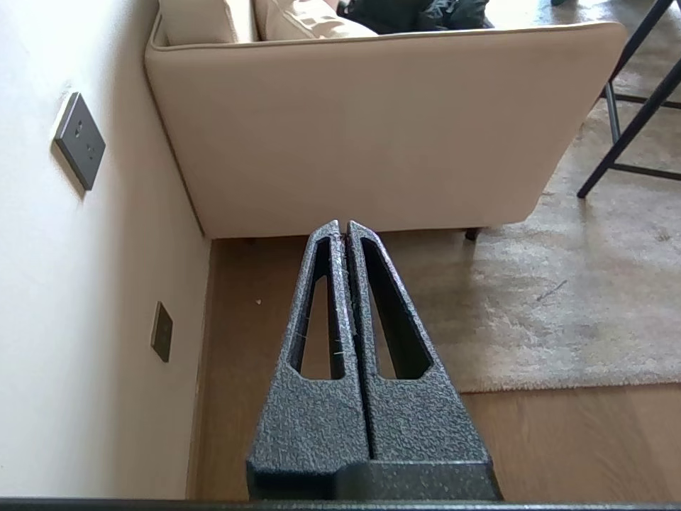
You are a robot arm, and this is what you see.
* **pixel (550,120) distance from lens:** 956mm
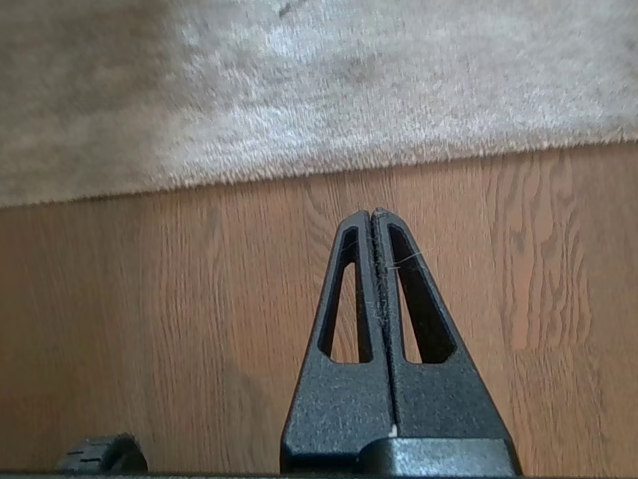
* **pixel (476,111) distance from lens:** 605mm
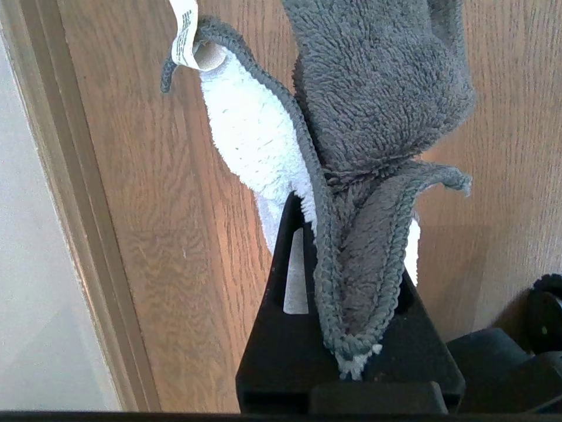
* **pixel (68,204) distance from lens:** 434mm
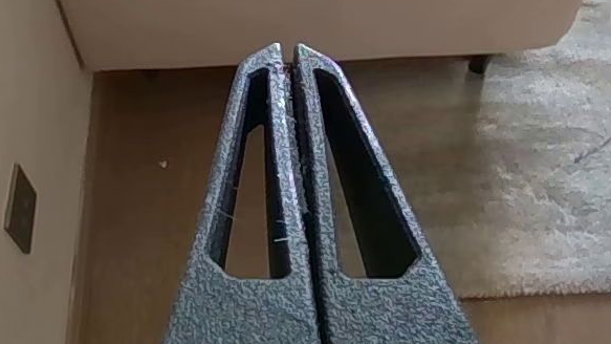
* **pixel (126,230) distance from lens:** 1187mm
